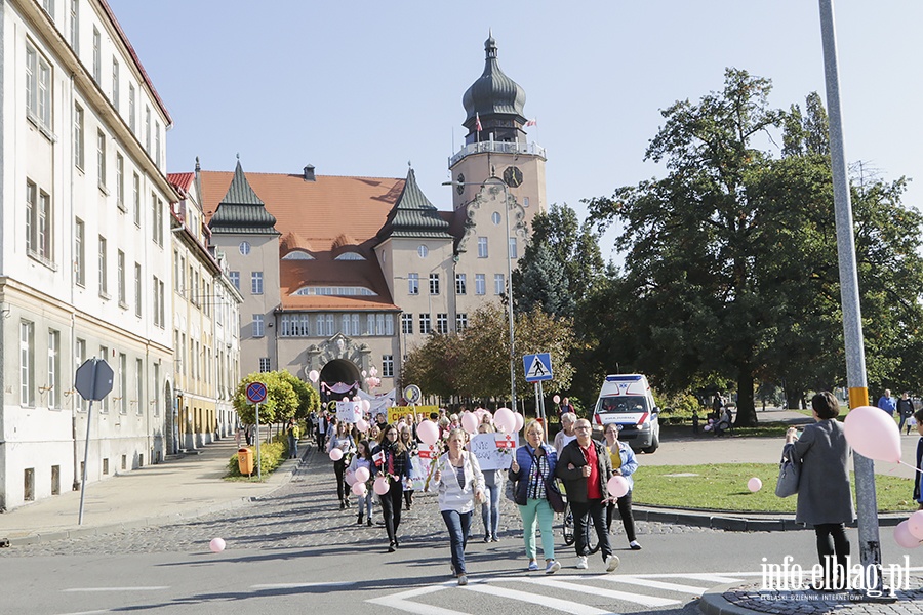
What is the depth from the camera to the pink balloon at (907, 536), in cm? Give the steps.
Edge pixels: (898, 524), (915, 547)
Real size across the view ≈ 21.0 cm
Apparent size = √((915 - 898)² + (547 - 524)²) = 29 px
Focal length ≈ 1040 px
Depth = focal length × real size / apparent size = 1040 × 21.0 / 29 = 753.1 cm
